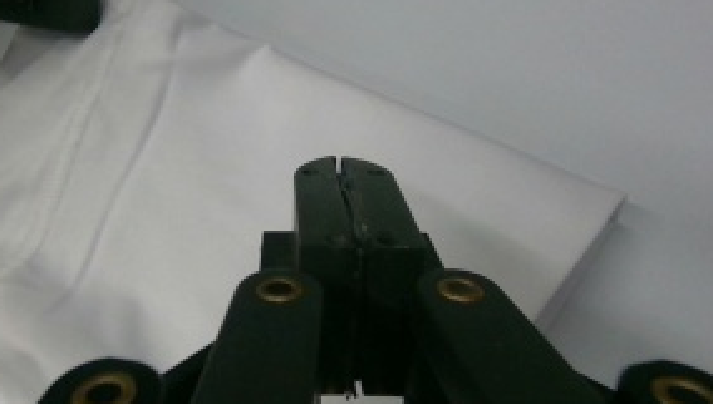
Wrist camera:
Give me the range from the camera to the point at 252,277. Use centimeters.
7.3 cm.
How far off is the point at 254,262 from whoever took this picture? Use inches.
5.9 in.
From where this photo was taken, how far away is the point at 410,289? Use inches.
3.0 in.
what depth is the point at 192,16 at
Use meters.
0.191 m.
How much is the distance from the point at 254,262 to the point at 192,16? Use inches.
3.9 in.
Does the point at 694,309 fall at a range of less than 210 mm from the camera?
Yep.
